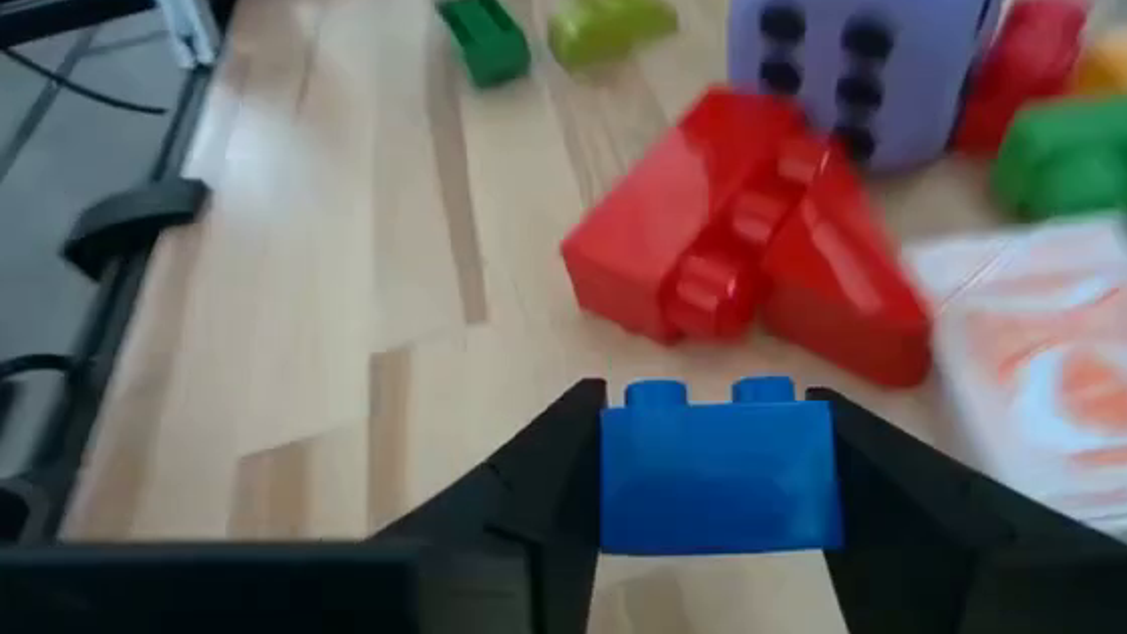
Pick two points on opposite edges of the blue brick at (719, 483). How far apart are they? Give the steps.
Actual size ≈ 1.9 cm
Edge pixels: (716, 402), (722, 553)
Apparent size = √((722 - 716)² + (553 - 402)²) = 151 px
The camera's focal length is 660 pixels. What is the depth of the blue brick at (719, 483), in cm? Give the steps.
Distance = focal length × actual size / apparent size = 660 × 1.9 / 151 = 8.3 cm
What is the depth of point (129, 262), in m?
0.285
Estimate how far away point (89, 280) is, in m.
0.281
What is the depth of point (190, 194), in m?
0.298
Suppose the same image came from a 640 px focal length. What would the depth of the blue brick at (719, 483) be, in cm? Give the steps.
Distance = focal length × actual size / apparent size = 640 × 1.9 / 151 = 8.1 cm
